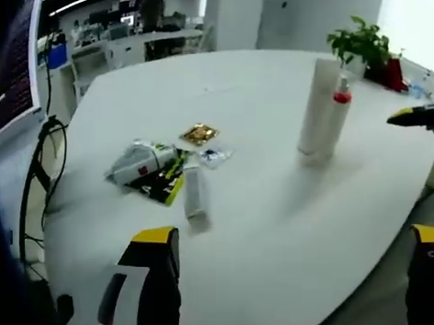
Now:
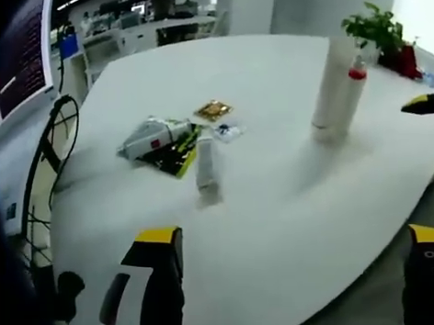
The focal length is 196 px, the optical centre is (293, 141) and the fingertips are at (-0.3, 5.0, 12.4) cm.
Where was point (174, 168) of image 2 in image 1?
[162, 196]
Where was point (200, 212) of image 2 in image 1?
[191, 239]
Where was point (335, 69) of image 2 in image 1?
[320, 93]
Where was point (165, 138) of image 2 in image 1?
[152, 165]
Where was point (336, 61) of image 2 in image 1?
[322, 84]
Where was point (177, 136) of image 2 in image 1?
[164, 163]
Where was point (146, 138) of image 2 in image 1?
[133, 165]
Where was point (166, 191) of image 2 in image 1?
[156, 217]
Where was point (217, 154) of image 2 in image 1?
[204, 182]
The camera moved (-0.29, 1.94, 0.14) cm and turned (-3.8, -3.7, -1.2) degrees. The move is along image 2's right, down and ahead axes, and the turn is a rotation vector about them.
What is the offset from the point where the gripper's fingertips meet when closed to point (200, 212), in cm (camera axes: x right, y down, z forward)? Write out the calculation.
Match in image 1: (191, 239)
Lens distortion: too large to triangulate
Depth by eye ~ 21.1 cm
Right of the camera ~ -11.5 cm
Down from the camera ~ 8.8 cm
From the fingertips = (right, down, depth) - fingertips = (-11.5, 8.8, 21.1) - (-0.3, 5.0, 12.4) = (-11.2, 3.8, 8.7) cm
Would closing now pinch that exact spot? no
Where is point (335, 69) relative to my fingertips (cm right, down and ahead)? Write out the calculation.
Match in image 1: (320, 93)
Lens distortion: too large to triangulate
Depth by eye ~ 26.3 cm
Right of the camera ~ 5.9 cm
Down from the camera ~ -10.3 cm
From the fingertips = (right, down, depth) - fingertips = (5.9, -10.3, 26.3) - (-0.3, 5.0, 12.4) = (6.2, -15.3, 13.9) cm
Would closing now pinch that exact spot? no
